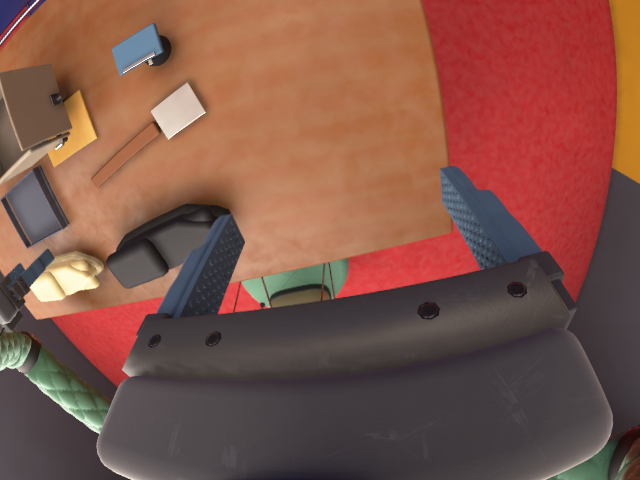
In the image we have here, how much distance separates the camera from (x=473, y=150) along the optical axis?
1.23 m

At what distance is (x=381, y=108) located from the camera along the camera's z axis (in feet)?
1.33

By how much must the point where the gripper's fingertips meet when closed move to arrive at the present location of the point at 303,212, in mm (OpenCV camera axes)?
(-36, -29, 345)

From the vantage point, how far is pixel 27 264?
54.6 cm

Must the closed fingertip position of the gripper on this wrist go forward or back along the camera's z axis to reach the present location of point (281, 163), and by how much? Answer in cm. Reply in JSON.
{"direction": "forward", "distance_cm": 29.9}

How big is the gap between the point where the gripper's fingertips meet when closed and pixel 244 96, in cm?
33.1

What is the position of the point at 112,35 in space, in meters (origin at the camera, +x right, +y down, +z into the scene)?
(-0.334, -0.329, 0.312)

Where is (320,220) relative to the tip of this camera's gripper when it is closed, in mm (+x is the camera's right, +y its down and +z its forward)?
(-7, -16, 354)

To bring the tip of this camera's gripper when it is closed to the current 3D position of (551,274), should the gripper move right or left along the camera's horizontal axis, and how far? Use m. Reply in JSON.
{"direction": "right", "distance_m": 0.057}

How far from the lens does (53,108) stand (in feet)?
0.98

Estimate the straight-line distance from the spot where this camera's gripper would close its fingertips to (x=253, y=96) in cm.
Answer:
32.7

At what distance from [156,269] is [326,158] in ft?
1.12

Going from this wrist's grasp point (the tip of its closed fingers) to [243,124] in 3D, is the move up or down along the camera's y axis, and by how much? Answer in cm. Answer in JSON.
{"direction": "up", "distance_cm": 15.7}

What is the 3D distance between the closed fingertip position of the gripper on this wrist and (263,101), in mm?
322

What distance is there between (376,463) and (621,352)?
8.700ft

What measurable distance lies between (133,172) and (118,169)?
31 millimetres

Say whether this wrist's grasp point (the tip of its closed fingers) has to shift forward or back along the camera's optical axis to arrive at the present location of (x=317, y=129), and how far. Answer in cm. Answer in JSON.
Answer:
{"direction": "forward", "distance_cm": 27.2}

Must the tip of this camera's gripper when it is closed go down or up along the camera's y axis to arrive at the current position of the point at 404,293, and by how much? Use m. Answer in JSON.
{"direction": "down", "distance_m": 0.029}

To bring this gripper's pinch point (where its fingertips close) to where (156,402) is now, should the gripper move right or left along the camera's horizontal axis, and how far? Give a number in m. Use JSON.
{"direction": "left", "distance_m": 0.045}

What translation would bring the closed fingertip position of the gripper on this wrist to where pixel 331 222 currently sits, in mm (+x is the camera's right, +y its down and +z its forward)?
(12, -13, 357)
